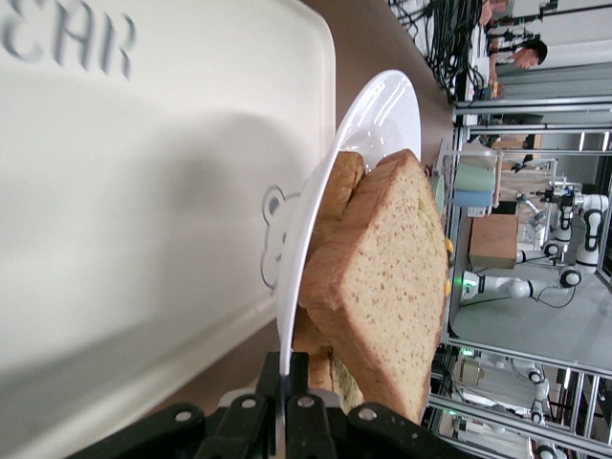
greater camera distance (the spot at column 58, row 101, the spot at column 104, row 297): the spot at column 104, row 297
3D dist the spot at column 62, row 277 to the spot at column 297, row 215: 11.6 cm
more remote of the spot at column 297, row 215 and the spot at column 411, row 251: the spot at column 411, row 251
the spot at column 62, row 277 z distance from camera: 17.1 cm
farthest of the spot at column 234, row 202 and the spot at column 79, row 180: the spot at column 234, row 202
